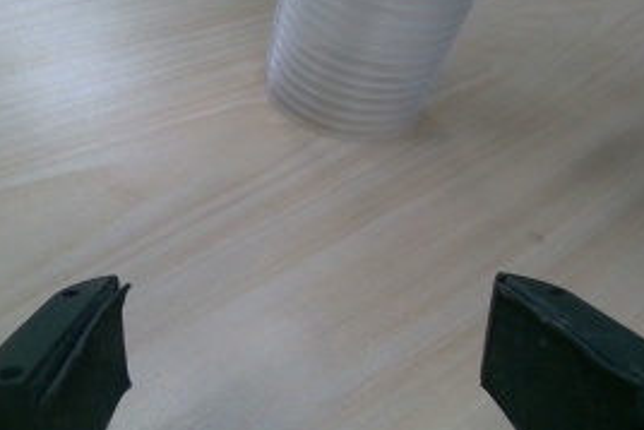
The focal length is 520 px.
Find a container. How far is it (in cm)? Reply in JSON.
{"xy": [368, 58], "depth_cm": 18.7}
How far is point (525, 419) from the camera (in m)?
0.09
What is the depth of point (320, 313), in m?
0.16
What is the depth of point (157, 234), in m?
0.17
